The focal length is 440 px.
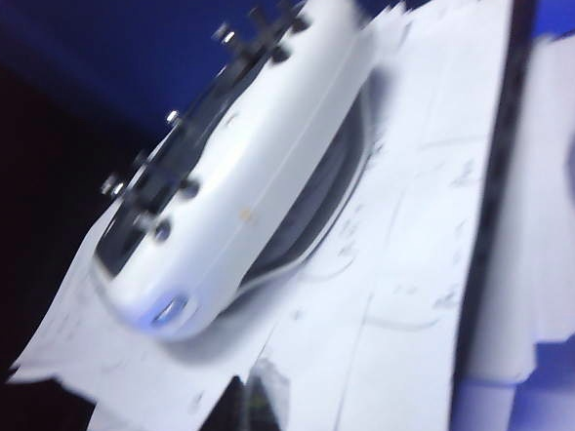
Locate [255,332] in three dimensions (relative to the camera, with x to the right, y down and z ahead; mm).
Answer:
(-14, 49, 189)

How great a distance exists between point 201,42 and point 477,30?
0.283 m

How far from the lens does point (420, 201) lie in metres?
0.171

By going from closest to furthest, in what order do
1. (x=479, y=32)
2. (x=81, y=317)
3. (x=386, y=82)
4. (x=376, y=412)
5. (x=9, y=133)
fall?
(x=376, y=412), (x=479, y=32), (x=386, y=82), (x=81, y=317), (x=9, y=133)

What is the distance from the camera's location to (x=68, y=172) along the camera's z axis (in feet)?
1.499

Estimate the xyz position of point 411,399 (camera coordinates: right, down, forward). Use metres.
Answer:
(0.035, 0.051, 0.125)

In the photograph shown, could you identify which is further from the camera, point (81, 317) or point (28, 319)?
point (28, 319)

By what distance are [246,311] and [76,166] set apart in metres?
0.340

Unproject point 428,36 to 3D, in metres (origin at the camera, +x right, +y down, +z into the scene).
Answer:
(0.076, -0.096, 0.239)

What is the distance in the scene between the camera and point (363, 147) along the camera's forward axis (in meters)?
0.211

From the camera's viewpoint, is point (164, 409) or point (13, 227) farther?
point (13, 227)

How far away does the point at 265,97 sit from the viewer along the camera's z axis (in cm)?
18.2

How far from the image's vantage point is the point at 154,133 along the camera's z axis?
1.652 ft

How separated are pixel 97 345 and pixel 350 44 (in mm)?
232

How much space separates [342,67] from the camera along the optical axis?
0.194m

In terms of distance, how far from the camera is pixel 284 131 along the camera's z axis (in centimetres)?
17.8

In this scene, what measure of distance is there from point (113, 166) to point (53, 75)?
10.5 cm

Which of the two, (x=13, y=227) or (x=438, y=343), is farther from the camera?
(x=13, y=227)

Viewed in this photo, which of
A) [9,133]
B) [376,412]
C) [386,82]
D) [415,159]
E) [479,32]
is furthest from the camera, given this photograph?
[9,133]

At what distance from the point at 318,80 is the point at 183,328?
11.6 centimetres

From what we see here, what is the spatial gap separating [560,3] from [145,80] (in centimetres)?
37.2

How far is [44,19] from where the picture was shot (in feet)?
1.391

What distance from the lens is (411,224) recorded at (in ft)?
0.547
